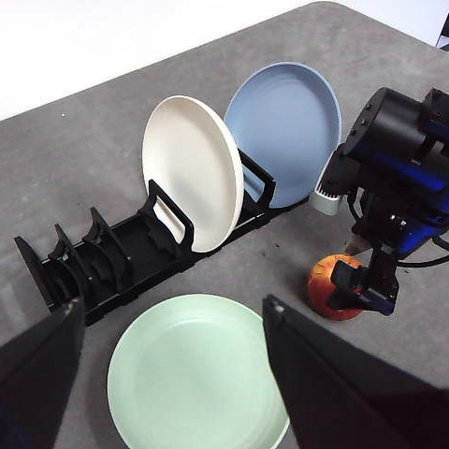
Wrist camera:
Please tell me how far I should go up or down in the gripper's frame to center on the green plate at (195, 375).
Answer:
25.7 cm down
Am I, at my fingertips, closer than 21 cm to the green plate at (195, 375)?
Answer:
nope
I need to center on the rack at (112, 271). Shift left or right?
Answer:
Left!
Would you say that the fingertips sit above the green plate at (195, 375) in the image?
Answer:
Yep
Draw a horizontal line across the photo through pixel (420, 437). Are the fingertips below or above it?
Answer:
Above
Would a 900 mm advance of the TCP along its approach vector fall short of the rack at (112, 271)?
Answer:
nope
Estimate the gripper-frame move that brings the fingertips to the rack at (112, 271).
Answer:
8.1 cm left, 17.9 cm down, 38.4 cm forward
